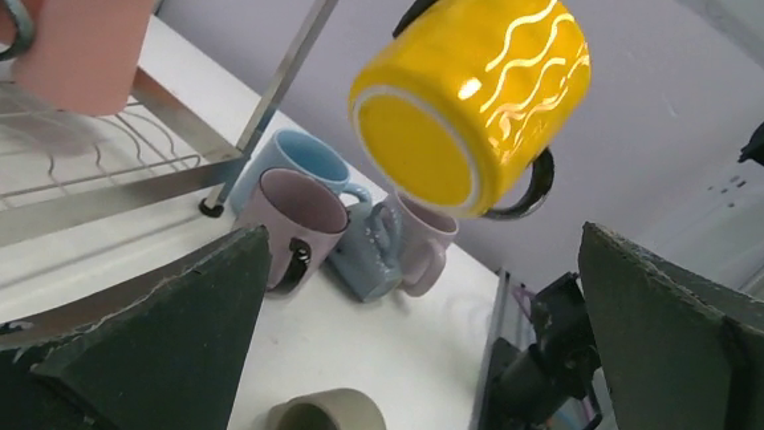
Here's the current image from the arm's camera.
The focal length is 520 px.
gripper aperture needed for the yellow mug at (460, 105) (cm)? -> 11.1
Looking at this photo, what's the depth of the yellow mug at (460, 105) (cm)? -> 19.8
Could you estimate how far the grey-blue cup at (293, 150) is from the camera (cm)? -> 55.8
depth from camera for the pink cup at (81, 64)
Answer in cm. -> 40.9
